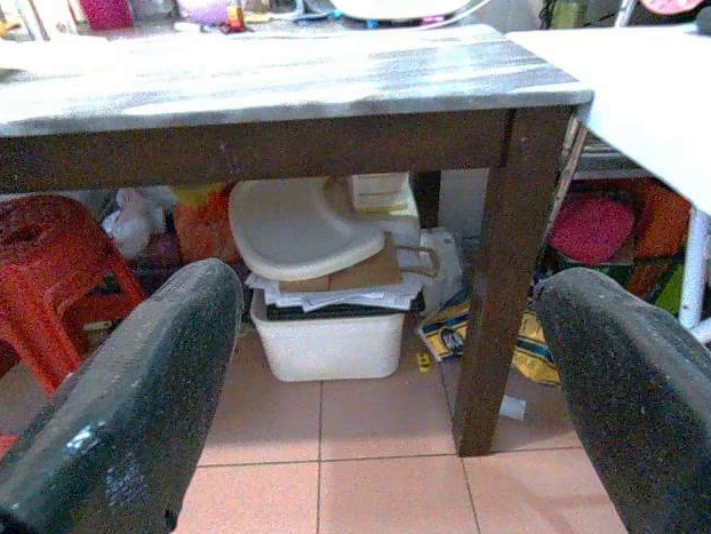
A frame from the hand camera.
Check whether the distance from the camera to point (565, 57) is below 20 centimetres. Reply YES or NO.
NO
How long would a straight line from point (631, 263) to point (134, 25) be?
108.5 centimetres
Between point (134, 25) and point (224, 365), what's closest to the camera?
point (224, 365)
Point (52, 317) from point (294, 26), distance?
61.5 centimetres
